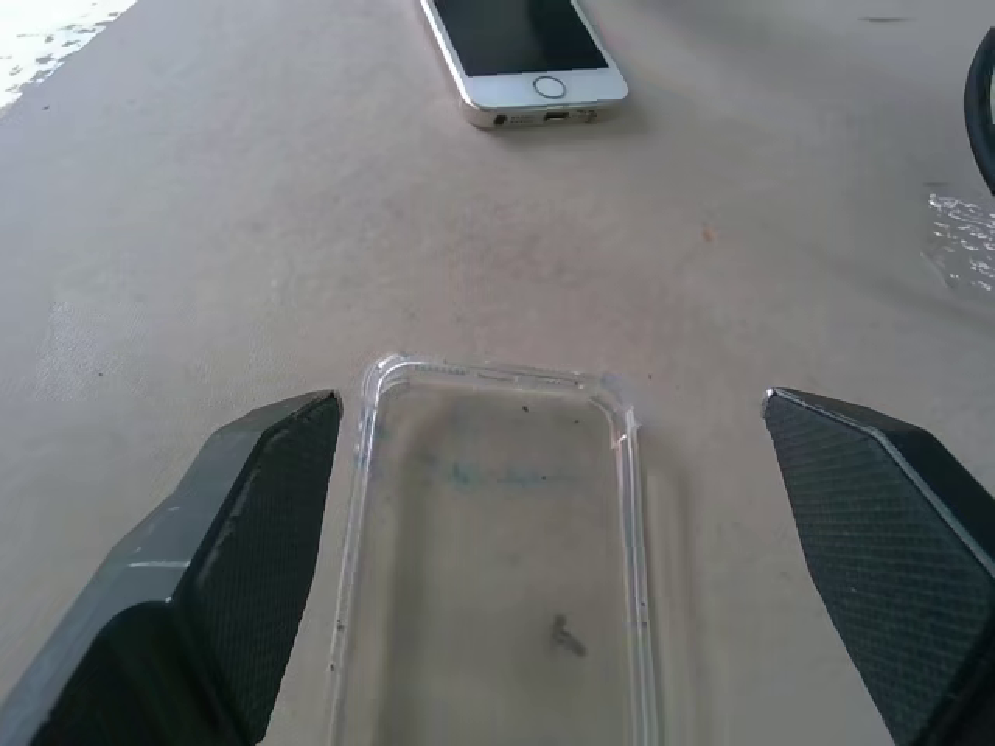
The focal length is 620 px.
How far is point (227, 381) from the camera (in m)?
0.131
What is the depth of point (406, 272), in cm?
15.3
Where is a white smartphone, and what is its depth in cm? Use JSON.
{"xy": [530, 62], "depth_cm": 19.6}
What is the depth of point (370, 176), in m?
0.169
